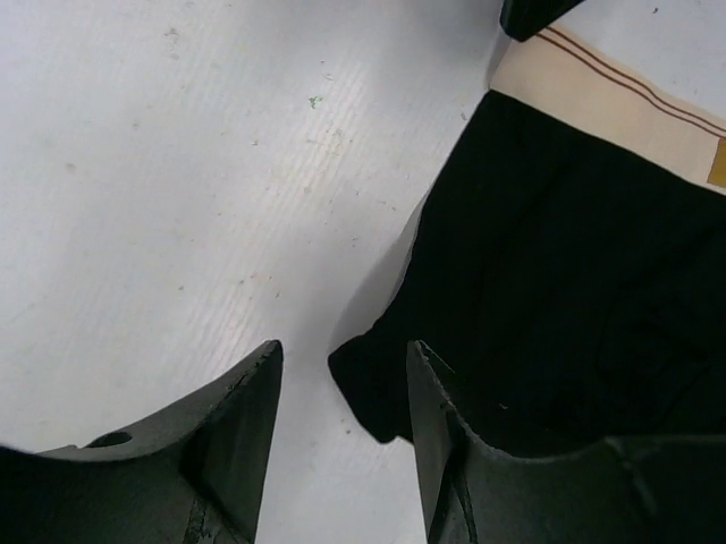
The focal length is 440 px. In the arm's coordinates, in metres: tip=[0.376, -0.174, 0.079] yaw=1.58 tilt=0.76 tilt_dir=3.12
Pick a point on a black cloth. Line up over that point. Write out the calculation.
Black cloth: pixel (563, 283)
Going straight down, the gripper lands at: (346, 315)
Error right in the picture ≈ 0.104 m
Error up in the picture ≈ 0.015 m
Picture right, in the arm's axes = (cos(yaw), sin(yaw)) = (cos(1.58), sin(1.58)) = (-0.009, 1.000)
Picture up, in the arm's axes = (-sin(yaw), cos(yaw)) = (-1.000, -0.009)
Move = error right × picture right + error up × picture up = 0.104 × (-0.009, 1.000) + 0.015 × (-1.000, -0.009) = (-0.016, 0.104) m
Target = tip + move = (0.376, -0.174) + (-0.016, 0.104) = (0.360, -0.070) m
Length of the move = √((-0.016)² + 0.104²) = 0.105 m
Lined up already (within 0.02 m)? 0.105 ≥ 0.02, so no
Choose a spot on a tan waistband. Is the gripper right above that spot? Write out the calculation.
Tan waistband: pixel (553, 73)
Going straight down, the gripper lands at: (346, 315)
Error right in the picture ≈ 0.097 m
Error up in the picture ≈ 0.116 m
Picture right, in the arm's axes = (cos(yaw), sin(yaw)) = (cos(1.58), sin(1.58)) = (-0.009, 1.000)
Picture up, in the arm's axes = (-sin(yaw), cos(yaw)) = (-1.000, -0.009)
Move = error right × picture right + error up × picture up = 0.097 × (-0.009, 1.000) + 0.116 × (-1.000, -0.009) = (-0.117, 0.096) m
Target = tip + move = (0.376, -0.174) + (-0.117, 0.096) = (0.259, -0.078) m
Length of the move = √((-0.117)² + 0.096²) = 0.151 m
Lined up (within 0.02 m)? 0.151 ≥ 0.02, so no
